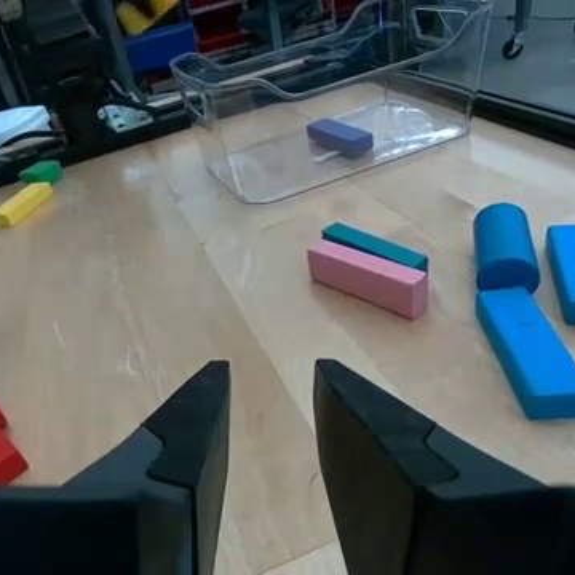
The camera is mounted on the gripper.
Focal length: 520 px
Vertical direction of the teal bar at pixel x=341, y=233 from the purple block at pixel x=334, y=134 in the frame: down
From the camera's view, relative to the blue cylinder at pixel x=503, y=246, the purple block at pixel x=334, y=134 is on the left.
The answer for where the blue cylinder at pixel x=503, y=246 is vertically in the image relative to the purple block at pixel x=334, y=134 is down.
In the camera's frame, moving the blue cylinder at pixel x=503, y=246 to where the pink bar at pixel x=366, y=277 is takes 69mm to the left, 16mm down and 20mm forward.
